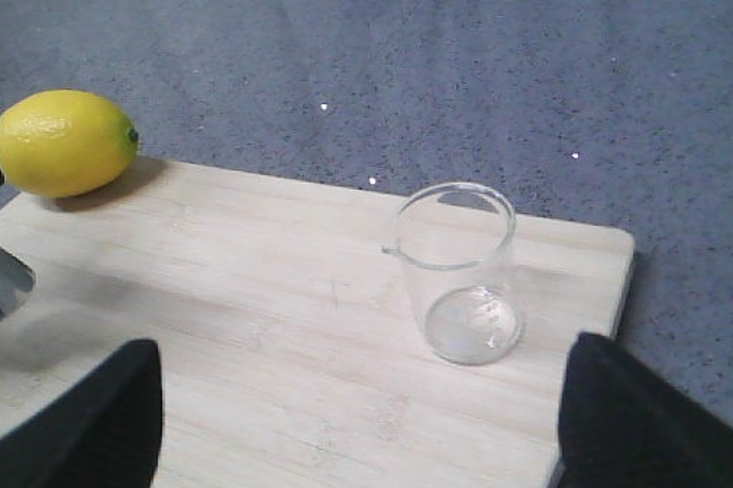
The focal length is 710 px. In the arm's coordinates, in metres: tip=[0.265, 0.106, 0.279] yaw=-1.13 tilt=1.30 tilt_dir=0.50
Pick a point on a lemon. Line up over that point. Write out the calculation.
Lemon: pixel (63, 142)
Where the gripper would land: below the image
Offset right in the image ≈ -0.196 m
Offset up in the image ≈ 0.273 m
Image right, in the arm's axes = (cos(yaw), sin(yaw)) = (cos(-1.13), sin(-1.13)) = (0.427, -0.904)
Image up, in the arm's axes = (-sin(yaw), cos(yaw)) = (0.904, 0.427)
Move = offset right × image right + offset up × image up = -0.196 × (0.427, -0.904) + 0.273 × (0.904, 0.427) = (0.163, 0.294) m
Target = tip + move = (0.265, 0.106) + (0.163, 0.294) = (0.428, 0.400) m
Length of the move = √(0.163² + 0.294²) = 0.336 m
Already lined up (within 0.02 m)? 0.336 ≥ 0.02, so no
